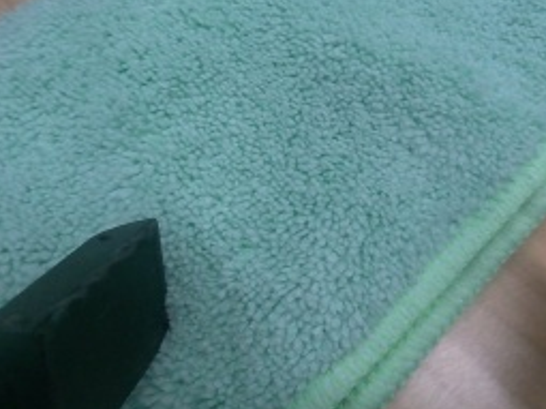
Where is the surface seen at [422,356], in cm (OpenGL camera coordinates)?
(3.0, -3.0, -9.0)

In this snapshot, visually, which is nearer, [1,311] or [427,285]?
[1,311]

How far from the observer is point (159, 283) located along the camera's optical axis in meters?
0.086

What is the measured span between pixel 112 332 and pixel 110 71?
0.068 m

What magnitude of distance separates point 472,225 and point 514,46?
54 mm

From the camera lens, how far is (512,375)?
9.1cm

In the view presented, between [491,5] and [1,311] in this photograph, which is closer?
[1,311]

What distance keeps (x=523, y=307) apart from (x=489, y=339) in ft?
0.037

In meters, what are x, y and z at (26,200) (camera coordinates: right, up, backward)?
(-0.050, 0.001, -0.102)

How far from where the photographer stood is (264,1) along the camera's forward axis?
0.407ft

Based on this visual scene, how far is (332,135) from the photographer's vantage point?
0.103 meters

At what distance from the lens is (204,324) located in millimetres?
88

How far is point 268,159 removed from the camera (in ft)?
0.334

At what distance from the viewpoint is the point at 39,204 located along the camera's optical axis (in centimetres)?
10.1

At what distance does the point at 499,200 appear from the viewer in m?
0.093

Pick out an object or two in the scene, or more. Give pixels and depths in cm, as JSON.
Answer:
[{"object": "towel", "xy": [309, 118], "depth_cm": 10.5}]

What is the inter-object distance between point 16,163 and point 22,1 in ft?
0.206
